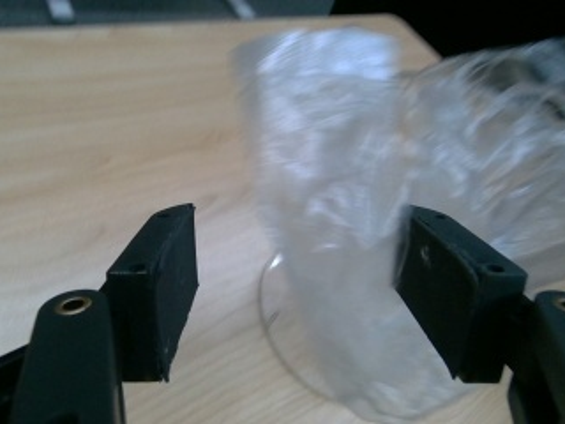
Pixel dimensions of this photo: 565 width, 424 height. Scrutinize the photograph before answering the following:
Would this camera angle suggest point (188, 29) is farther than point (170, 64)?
Yes

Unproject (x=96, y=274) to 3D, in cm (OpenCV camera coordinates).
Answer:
(-12.7, 4.3, 25.2)

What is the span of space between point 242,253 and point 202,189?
6.6 cm

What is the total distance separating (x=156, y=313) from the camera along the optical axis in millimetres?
76

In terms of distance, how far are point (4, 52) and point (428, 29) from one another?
1.108 metres

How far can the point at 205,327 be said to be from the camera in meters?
0.259

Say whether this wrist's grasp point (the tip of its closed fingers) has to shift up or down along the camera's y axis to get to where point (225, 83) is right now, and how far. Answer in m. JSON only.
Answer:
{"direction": "up", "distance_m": 0.145}

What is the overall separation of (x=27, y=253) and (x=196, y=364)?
13.5 cm

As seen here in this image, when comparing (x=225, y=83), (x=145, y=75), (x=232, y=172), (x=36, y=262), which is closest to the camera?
(x=36, y=262)

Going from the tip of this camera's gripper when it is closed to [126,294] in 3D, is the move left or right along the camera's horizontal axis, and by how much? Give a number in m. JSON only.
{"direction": "left", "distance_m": 0.033}

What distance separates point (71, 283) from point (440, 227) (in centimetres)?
24.4

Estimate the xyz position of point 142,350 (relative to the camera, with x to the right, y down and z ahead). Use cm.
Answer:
(-2.9, 2.8, 7.7)

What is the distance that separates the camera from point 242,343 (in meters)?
0.262

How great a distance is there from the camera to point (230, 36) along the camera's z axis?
0.461 metres

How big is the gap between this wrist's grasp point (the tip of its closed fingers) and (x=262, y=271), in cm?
18.9

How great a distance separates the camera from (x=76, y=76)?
1.126 ft

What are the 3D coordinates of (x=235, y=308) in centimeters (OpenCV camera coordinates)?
(-3.4, 6.9, 27.4)

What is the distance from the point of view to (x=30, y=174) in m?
0.275

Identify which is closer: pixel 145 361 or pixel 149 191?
pixel 145 361

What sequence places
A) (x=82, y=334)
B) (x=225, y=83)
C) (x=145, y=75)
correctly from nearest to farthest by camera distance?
(x=82, y=334)
(x=145, y=75)
(x=225, y=83)

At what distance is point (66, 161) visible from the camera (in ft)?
0.956

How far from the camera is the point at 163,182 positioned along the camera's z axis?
0.312 meters

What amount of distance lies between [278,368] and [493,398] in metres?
0.177

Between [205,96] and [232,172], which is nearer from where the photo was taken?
[232,172]

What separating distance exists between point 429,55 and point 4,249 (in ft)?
2.022

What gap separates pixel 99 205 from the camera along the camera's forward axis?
0.922 feet

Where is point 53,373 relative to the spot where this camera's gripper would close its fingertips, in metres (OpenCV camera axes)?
(-0.036, 0.016, -0.060)
